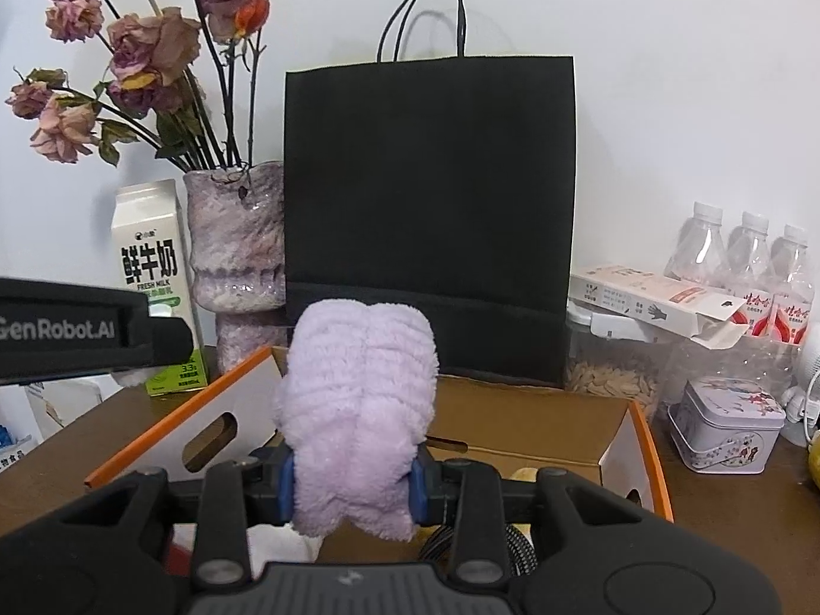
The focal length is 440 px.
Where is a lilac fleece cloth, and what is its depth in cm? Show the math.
Location: (358, 388)
Edges: (279, 413), (427, 427)
Size in pixels = √((427 - 279)² + (427 - 413)²) = 149 px
Physical size ≈ 4.4 cm
Depth = focal length × physical size / size in pixels = 440 × 4.4 / 149 = 13.0 cm
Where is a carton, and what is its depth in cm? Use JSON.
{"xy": [692, 310], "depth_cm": 25.0}
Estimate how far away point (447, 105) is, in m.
0.300
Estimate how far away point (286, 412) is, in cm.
12.8
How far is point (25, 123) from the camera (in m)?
0.640
